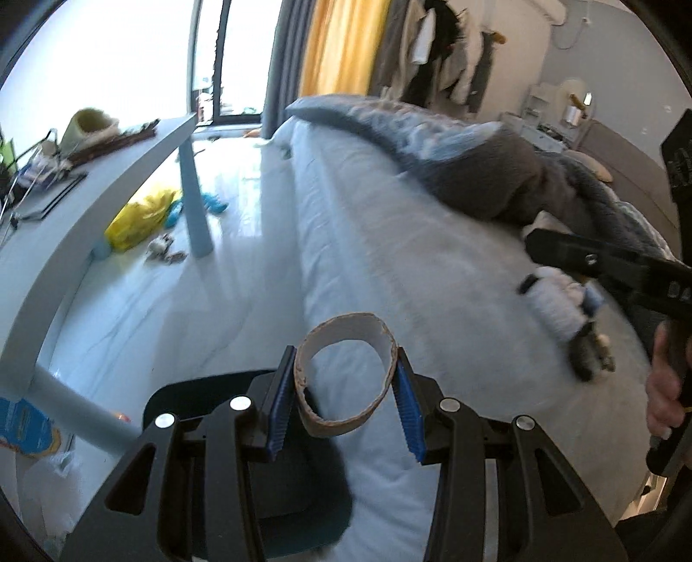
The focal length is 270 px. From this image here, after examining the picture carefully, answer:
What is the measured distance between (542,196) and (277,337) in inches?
25.06

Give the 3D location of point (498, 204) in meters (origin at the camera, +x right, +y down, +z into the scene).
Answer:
(0.206, -0.111, 0.299)

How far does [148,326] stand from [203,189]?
0.776 m

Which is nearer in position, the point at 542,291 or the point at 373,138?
the point at 542,291

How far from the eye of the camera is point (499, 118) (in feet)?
5.827

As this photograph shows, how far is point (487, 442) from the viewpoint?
0.062 meters

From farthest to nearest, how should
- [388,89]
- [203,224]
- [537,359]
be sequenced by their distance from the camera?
[388,89] > [203,224] > [537,359]

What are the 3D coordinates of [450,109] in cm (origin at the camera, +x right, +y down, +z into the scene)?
(85.9, -144.3, 167.5)

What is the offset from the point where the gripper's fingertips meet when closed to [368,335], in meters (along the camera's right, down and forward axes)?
(0.012, -0.011, -0.002)

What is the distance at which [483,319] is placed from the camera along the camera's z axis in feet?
0.620

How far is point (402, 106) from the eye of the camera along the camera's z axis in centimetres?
76.6

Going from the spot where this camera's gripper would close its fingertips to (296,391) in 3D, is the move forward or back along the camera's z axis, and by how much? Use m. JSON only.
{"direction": "back", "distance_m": 0.033}

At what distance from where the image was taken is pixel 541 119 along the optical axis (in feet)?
5.006

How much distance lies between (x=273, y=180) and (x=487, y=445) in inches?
53.07

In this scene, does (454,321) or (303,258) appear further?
(303,258)

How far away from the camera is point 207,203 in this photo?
970mm

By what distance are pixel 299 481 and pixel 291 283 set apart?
54.1 centimetres

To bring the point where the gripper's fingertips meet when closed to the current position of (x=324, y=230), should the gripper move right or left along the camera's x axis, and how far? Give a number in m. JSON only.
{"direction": "left", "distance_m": 0.029}

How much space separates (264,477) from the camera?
399 millimetres

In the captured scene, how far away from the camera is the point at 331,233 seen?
0.354 m

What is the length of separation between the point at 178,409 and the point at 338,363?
213mm

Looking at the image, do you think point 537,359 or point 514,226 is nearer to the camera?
point 537,359

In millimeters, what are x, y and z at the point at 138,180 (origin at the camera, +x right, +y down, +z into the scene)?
(-327, -170, 303)

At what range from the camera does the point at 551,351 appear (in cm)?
17.1

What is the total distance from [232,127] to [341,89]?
898mm

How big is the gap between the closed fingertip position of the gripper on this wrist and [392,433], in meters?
0.098

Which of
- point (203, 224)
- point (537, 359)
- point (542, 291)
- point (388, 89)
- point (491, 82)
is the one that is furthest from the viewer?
point (491, 82)
